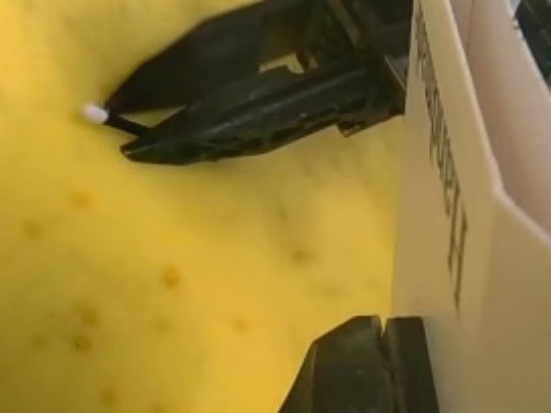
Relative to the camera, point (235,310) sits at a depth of 9 in.
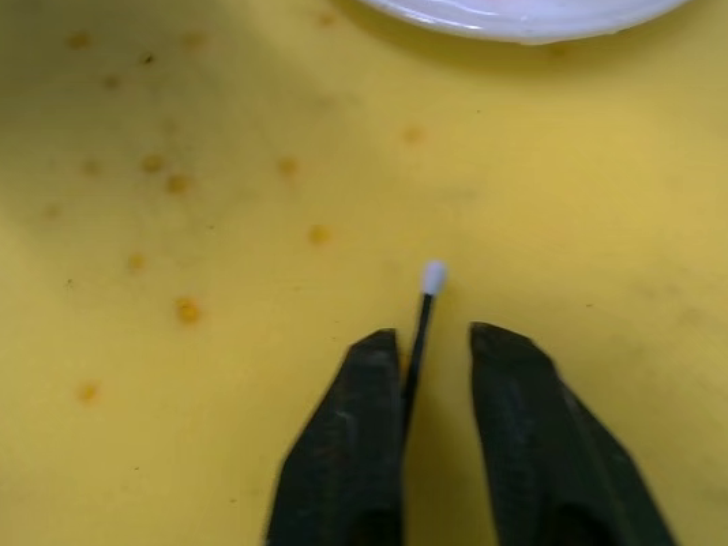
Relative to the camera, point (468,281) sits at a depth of 4 in.
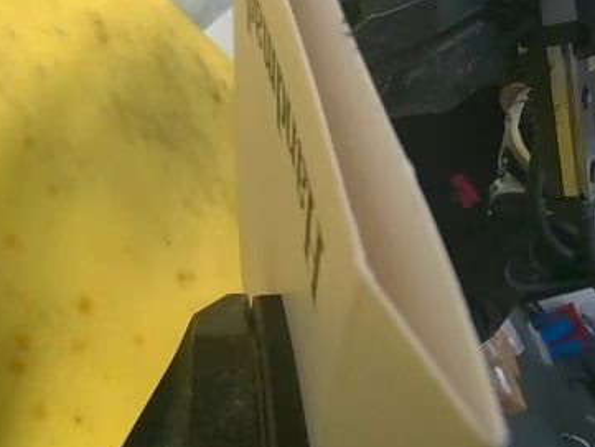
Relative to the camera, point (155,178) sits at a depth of 11 in.
